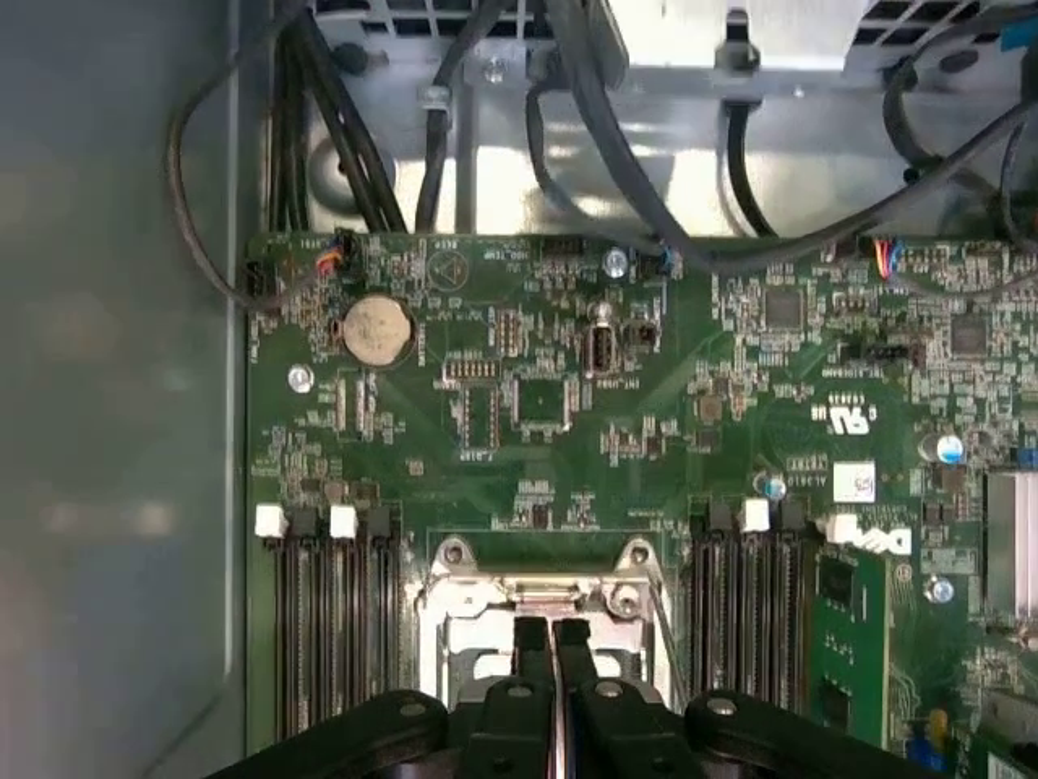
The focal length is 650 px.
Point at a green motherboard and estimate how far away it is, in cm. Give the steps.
Pixel: (813, 430)
Opposite edges: (247, 498), (1018, 504)
Span in the image = sqrt((1018 - 247)^2 + (504 - 498)^2) = 771 px
Actual span: about 22.8 cm
Depth = focal length * actual span / span in the image = 650 * 22.8 / 771 = 19.2 cm
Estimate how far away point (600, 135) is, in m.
0.135
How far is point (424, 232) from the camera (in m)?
0.195
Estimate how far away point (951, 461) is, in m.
0.188
